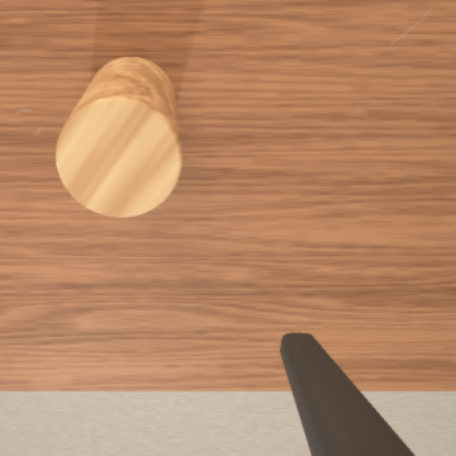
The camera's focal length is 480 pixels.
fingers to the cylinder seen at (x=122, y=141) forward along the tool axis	70 mm
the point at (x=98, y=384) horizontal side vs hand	Left
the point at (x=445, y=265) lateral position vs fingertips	Right 184 mm
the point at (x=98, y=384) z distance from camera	344 mm
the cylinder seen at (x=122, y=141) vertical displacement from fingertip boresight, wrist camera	Up 31 mm
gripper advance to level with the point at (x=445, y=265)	163 mm
